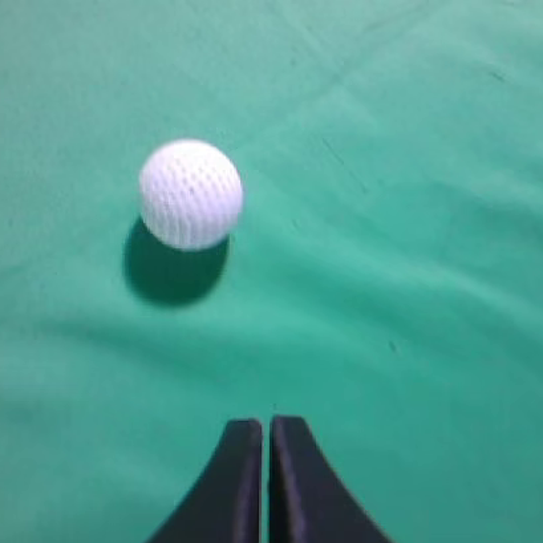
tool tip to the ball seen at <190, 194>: 12.9 cm
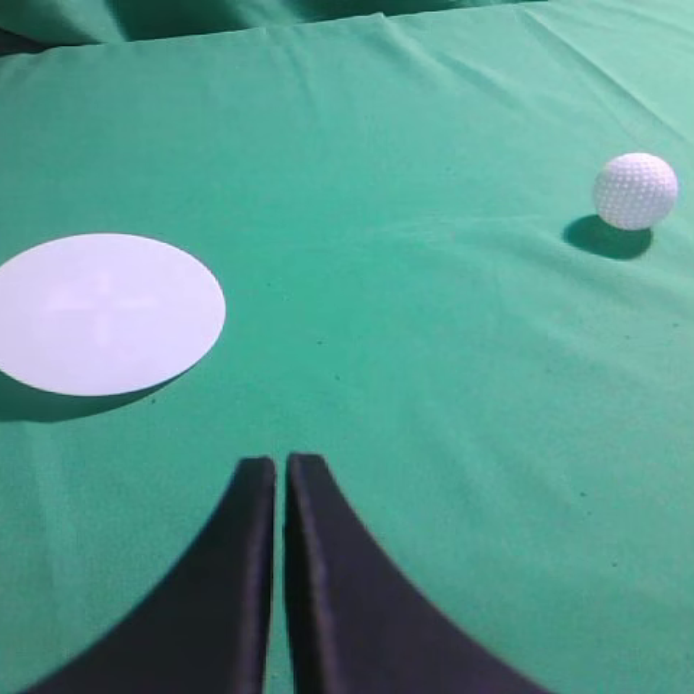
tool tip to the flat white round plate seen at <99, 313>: 23.7 cm
